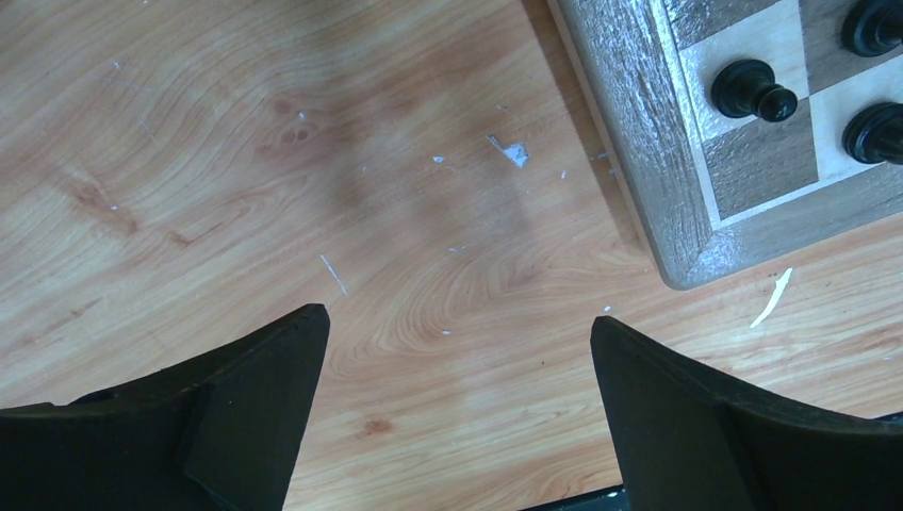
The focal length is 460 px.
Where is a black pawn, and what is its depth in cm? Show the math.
Location: (748, 95)
Opposite edges: (713, 85), (794, 94)
Span in pixels = √((794 - 713)² + (94 - 85)²) = 81 px
Actual span ≈ 2.2 cm
Depth = focal length × actual span / span in pixels = 460 × 2.2 / 81 = 12.5 cm
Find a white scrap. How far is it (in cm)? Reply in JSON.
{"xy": [785, 277], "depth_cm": 19.8}
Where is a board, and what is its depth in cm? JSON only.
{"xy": [748, 186], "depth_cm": 14.7}
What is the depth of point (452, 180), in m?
0.18
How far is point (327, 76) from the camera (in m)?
0.16
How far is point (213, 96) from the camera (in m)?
0.16
